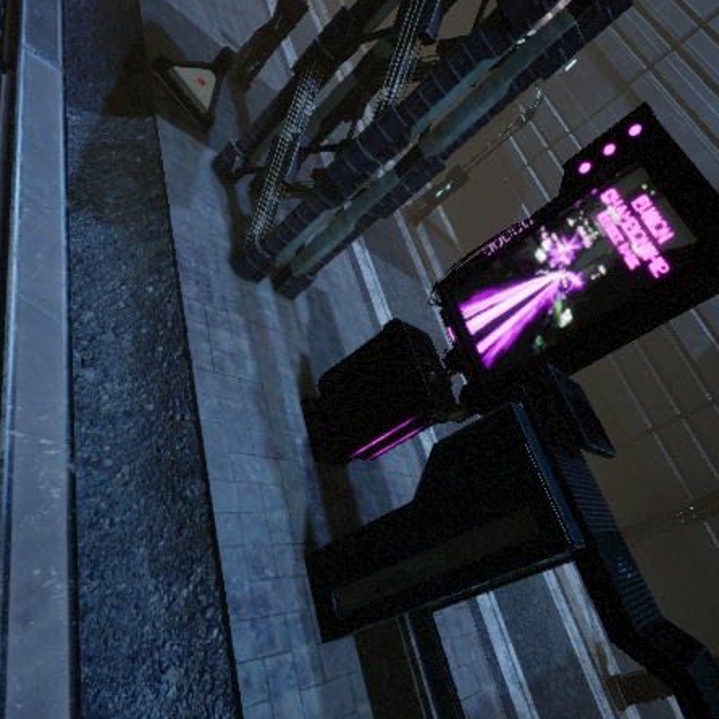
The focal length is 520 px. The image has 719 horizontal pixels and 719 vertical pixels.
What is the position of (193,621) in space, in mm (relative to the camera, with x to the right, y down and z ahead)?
(-1818, 2885, 5559)

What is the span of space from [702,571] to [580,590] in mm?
4425

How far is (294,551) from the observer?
665 cm

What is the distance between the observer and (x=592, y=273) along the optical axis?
236 inches

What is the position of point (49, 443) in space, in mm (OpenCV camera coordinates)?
(-3245, 904, 5536)

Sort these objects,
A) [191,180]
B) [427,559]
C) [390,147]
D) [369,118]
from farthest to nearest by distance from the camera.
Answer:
[369,118] > [191,180] > [390,147] > [427,559]

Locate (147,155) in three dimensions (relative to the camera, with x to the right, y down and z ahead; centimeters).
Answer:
(-368, -352, 954)

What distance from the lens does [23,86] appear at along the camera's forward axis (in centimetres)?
833

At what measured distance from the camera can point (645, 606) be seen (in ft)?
15.9

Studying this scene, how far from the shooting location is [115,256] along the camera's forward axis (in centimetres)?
831

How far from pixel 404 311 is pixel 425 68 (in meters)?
6.26

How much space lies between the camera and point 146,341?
7.52 m

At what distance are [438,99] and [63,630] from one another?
24.8 feet

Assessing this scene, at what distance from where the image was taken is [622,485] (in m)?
16.4

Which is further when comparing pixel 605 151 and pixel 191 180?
pixel 191 180

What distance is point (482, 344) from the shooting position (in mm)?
6726

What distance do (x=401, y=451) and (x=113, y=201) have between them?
664cm

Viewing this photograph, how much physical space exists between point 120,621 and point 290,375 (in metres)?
4.31

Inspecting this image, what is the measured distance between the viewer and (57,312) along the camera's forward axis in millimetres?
6517

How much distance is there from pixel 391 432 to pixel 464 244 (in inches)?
690

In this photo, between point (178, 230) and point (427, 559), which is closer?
point (427, 559)

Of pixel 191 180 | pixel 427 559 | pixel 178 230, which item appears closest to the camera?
pixel 427 559
